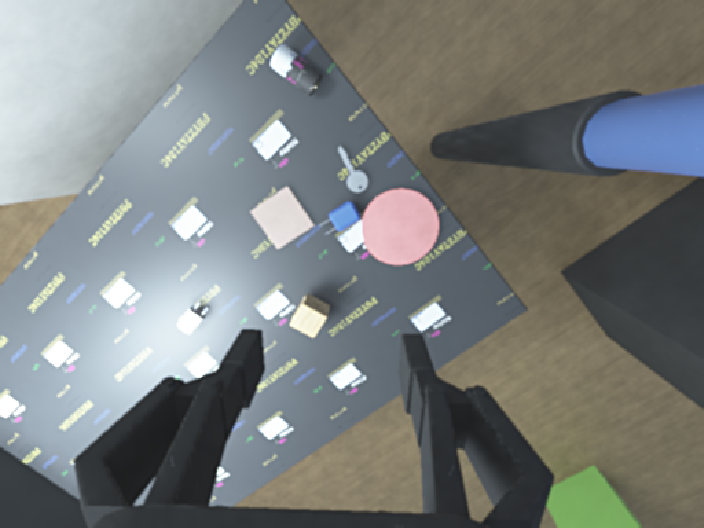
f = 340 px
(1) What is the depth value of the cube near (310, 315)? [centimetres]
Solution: 43.4 centimeters
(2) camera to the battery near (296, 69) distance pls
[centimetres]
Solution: 35.4 centimeters
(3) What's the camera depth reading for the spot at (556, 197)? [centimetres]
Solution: 121.6 centimeters
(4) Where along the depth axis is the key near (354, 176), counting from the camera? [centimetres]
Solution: 40.9 centimeters
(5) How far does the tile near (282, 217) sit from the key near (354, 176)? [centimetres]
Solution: 10.4 centimeters
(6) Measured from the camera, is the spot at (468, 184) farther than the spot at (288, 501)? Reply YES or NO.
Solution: NO
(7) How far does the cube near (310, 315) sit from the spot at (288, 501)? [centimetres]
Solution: 177.8 centimeters
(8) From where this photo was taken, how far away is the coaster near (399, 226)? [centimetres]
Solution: 42.5 centimeters
